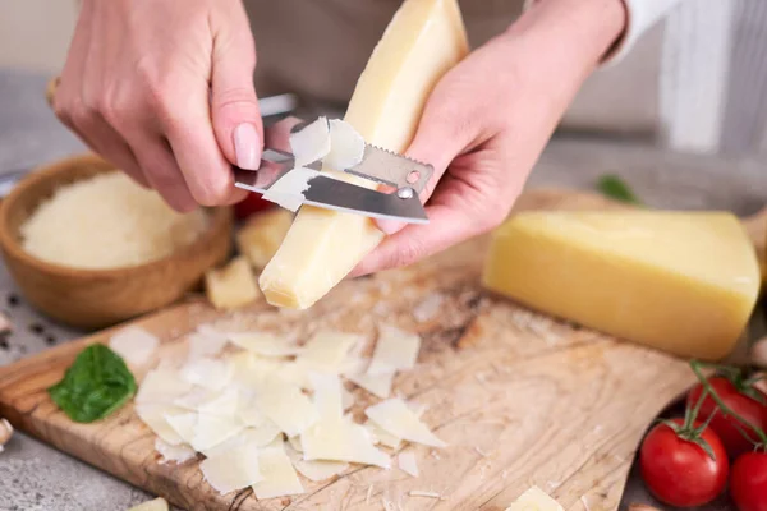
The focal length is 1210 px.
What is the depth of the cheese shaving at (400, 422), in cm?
48.9
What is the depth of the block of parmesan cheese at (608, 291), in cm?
54.2
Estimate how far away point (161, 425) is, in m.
0.487
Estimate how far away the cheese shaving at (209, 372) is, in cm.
50.7
